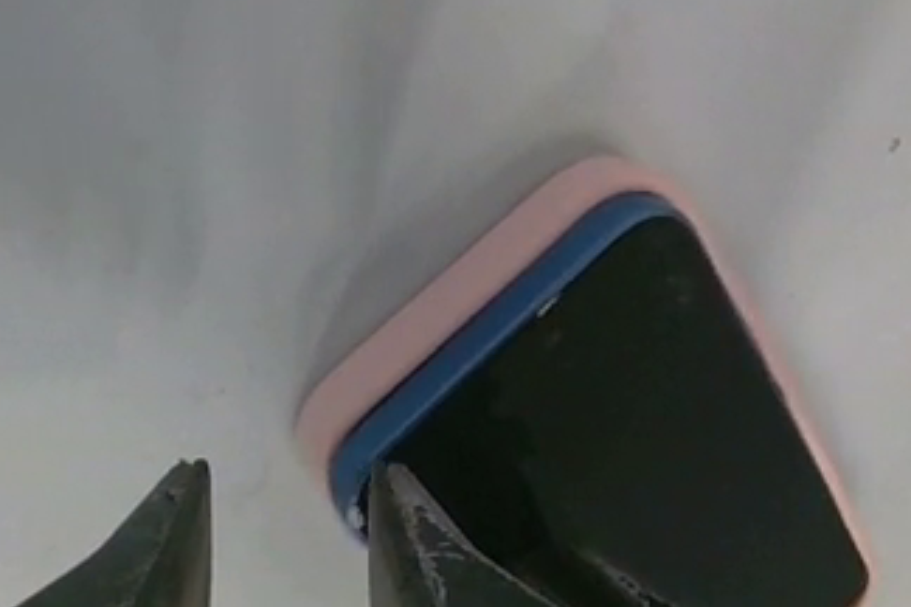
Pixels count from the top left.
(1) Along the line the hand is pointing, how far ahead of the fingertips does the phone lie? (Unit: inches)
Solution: About 1 inch.
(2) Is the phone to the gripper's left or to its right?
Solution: Pretty sure it's right.
